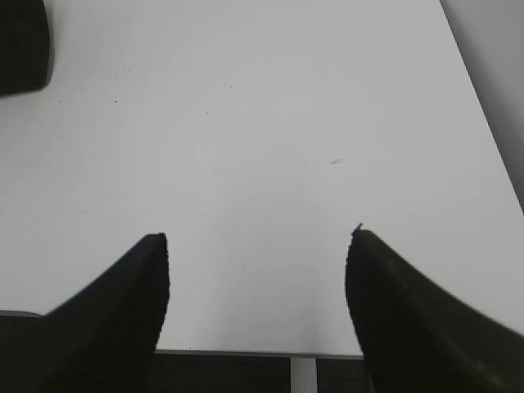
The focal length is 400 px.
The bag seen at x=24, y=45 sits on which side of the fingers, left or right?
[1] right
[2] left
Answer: 2
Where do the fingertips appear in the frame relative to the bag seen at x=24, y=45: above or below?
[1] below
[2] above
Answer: 1
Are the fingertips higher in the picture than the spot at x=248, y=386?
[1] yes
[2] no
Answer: 1
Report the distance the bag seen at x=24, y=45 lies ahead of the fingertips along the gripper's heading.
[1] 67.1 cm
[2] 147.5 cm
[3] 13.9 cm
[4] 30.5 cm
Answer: 4
